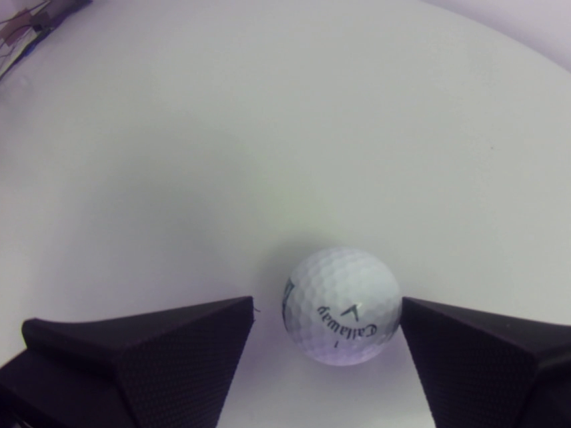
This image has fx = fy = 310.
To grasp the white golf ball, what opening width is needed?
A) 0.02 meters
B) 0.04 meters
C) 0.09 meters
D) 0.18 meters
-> B)
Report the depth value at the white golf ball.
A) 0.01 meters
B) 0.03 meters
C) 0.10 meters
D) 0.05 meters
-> C)
